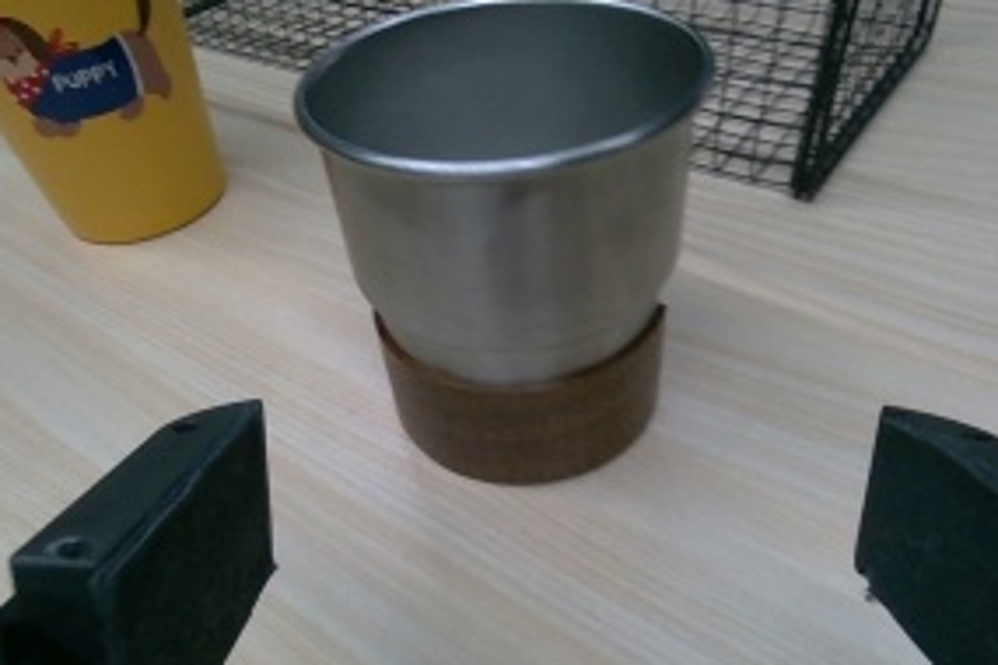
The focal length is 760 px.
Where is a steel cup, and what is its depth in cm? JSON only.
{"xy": [509, 229], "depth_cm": 12.7}
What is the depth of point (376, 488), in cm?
18.0
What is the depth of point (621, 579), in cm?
15.7
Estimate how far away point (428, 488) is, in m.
0.179
